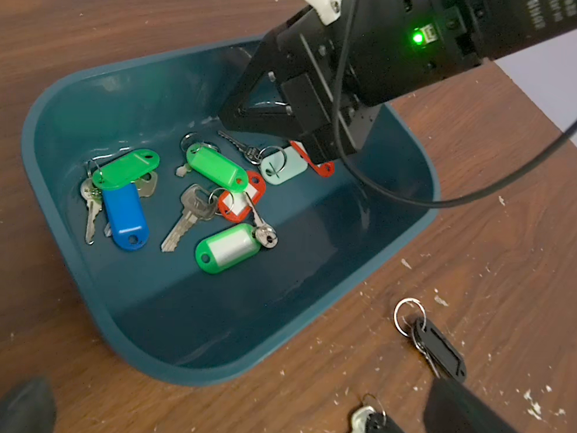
Query: From the camera's view, which side of the green tag @ (232, 245) should you push, left or right, to slide it toward the green-tagged key @ (115, 175)?
Result: Right.
Query: With only leftward moves allowed in the camera's view, which of the green tag @ (232, 245) or the green-tagged key @ (115, 175) should be moved to close the gap between them?
Result: The green tag.
